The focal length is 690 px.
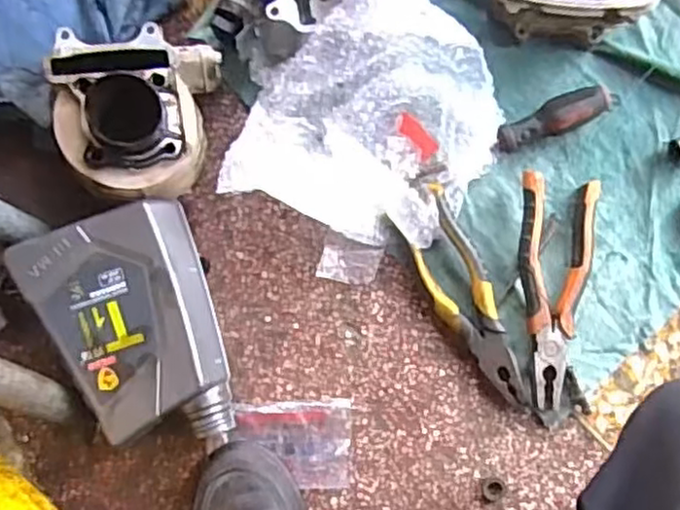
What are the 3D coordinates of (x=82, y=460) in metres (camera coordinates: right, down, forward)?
(-0.224, 0.181, 0.609)

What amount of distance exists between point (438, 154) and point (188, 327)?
25.5cm

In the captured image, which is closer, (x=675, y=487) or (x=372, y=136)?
(x=675, y=487)

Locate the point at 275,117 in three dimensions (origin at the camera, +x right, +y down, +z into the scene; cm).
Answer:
(-5.1, -11.1, 58.3)

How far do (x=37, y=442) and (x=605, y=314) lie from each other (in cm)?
51.2

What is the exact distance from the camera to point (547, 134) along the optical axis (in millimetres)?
587

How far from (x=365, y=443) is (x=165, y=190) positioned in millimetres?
275

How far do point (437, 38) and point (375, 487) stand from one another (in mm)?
374

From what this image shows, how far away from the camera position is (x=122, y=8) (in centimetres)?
62.2

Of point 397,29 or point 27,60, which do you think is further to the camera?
point 27,60

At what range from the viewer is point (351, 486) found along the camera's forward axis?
0.58 meters

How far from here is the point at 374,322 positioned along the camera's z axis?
0.60m

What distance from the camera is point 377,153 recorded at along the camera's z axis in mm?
602

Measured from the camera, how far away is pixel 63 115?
1.848 feet

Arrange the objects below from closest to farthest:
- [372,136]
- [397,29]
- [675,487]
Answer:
[675,487] < [397,29] < [372,136]

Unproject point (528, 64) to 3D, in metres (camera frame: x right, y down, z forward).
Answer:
(0.167, -0.166, 0.613)

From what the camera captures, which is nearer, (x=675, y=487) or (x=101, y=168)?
(x=675, y=487)

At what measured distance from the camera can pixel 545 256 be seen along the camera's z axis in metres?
0.59

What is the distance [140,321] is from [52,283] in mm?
77

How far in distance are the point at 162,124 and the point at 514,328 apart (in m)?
0.33

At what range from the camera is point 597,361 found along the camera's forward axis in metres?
0.58

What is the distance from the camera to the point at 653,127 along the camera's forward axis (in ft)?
1.97

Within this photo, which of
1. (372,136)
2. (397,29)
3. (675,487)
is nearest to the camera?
(675,487)
